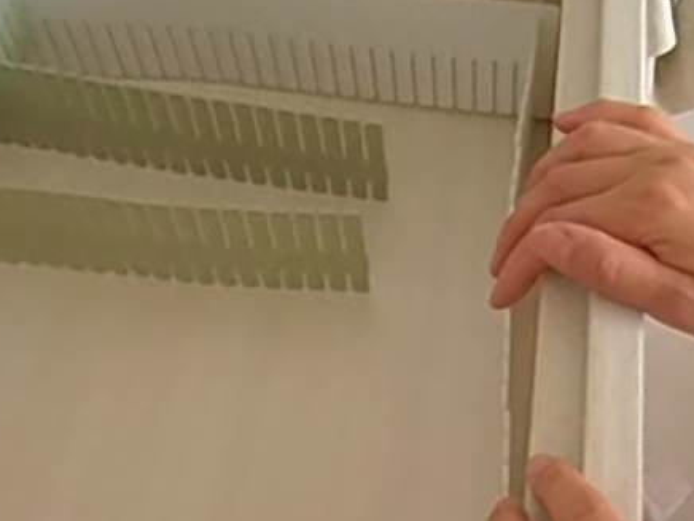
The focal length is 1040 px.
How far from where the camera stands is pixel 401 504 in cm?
50.7

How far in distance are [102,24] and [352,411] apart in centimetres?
29.9

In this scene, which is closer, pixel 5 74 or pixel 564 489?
pixel 564 489

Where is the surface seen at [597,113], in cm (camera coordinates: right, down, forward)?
(10.0, -5.9, 40.8)

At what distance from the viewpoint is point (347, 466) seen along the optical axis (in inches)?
20.98

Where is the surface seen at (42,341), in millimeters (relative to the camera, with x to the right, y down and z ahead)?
(-161, 44, 595)

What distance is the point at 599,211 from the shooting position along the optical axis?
0.37 metres

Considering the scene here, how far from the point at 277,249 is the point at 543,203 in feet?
0.69

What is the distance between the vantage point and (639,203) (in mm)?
365

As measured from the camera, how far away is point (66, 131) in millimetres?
666

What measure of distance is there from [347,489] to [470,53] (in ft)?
0.88

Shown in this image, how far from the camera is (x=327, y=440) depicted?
543 mm

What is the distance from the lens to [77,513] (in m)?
0.53

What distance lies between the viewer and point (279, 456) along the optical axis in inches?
21.23

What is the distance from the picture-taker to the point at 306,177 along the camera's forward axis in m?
0.64

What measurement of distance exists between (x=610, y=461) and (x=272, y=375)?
26.7 centimetres

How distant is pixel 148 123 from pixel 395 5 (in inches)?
6.20

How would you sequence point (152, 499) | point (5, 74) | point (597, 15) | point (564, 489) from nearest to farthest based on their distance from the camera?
1. point (564, 489)
2. point (597, 15)
3. point (152, 499)
4. point (5, 74)

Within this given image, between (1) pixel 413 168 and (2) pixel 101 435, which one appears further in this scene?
(1) pixel 413 168

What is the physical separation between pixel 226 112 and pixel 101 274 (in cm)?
11.5

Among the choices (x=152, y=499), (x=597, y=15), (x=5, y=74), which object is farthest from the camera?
(x=5, y=74)

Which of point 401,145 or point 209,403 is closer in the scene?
point 209,403

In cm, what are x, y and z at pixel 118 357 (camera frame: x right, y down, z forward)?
(-12.0, 5.2, 58.5)
